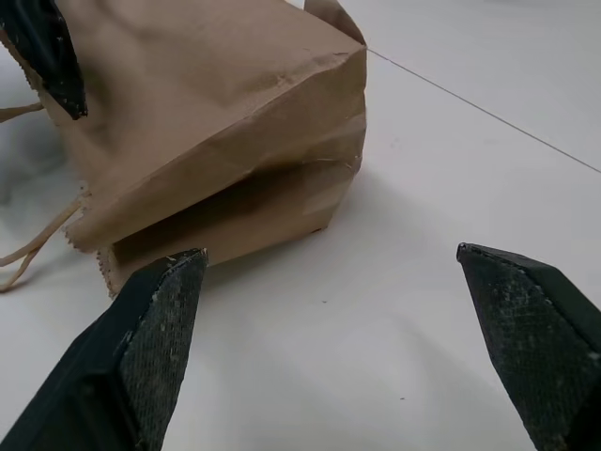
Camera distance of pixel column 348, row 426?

137 mm

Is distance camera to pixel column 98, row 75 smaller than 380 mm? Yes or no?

Yes

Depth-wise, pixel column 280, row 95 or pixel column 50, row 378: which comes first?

Pixel column 50, row 378

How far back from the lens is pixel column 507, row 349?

80 mm

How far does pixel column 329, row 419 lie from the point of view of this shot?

138 mm

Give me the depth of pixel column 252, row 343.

158 mm

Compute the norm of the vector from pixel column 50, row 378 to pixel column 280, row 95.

95 mm

